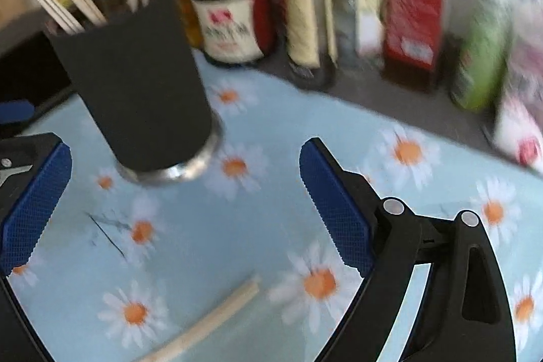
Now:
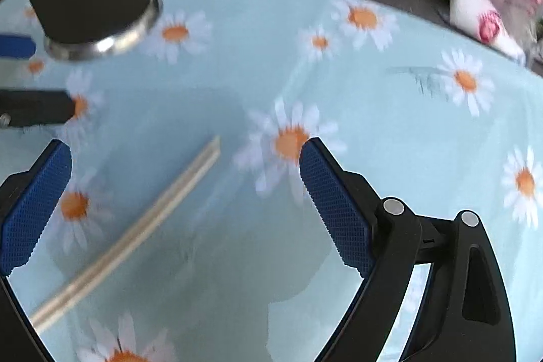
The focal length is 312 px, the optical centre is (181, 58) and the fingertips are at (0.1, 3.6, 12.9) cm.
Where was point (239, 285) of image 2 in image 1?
out of view
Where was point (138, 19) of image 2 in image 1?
[202, 148]
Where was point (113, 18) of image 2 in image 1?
[178, 145]
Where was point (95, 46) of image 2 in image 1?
[161, 173]
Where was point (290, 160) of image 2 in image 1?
[314, 298]
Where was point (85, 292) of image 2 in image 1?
out of view
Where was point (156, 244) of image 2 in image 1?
[197, 351]
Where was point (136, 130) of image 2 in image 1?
[193, 260]
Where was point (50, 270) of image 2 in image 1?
[108, 357]
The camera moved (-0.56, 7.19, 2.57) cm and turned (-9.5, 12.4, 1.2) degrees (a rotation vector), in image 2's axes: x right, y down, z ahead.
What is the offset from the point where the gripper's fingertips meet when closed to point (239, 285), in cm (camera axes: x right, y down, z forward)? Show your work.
Match in image 1: out of view, so can't triangulate
Estimated depth ≈ 11.7 cm
Right of the camera ≈ 2.7 cm
Down from the camera ≈ 10.8 cm
Offset = (right, down, depth) − fingertips = (2.7, 10.8, 11.7) − (0.1, 3.6, 12.9) = (2.6, 7.2, -1.2) cm
Would the fingertips close on that exact spot? no
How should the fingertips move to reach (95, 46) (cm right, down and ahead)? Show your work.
Match in image 1: (161, 173)
Lens distortion: too large to triangulate
Estimated depth ≈ 24.8 cm
Right of the camera ≈ -7.1 cm
Down from the camera ≈ -0.9 cm
Offset = (right, down, depth) − fingertips = (-7.1, -0.9, 24.8) − (0.1, 3.6, 12.9) = (-7.2, -4.5, 11.9) cm
Would the fingertips close on that exact spot? no
